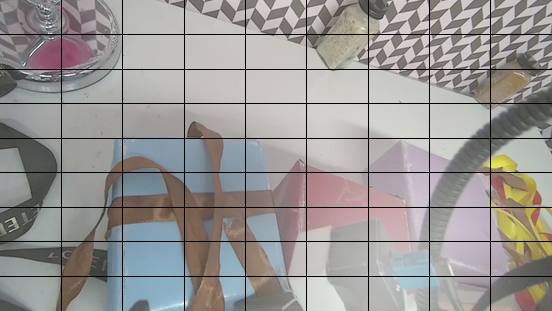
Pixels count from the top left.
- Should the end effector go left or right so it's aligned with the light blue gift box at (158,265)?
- Left, as far as I can tell.
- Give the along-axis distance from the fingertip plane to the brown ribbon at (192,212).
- Something like 5.1 inches.
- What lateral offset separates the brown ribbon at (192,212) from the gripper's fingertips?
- Approximately 1.2 inches to the left.
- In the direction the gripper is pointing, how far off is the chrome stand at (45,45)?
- About 11.3 inches along the axis.
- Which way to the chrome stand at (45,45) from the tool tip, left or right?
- That's left.
